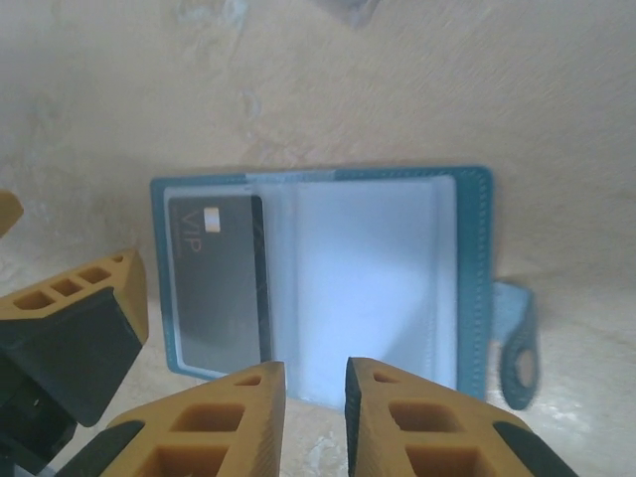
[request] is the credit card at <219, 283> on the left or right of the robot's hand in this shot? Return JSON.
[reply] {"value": "left"}
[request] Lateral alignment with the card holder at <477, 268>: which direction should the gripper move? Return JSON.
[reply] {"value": "right"}
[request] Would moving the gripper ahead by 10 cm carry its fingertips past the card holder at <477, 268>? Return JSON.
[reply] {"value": true}
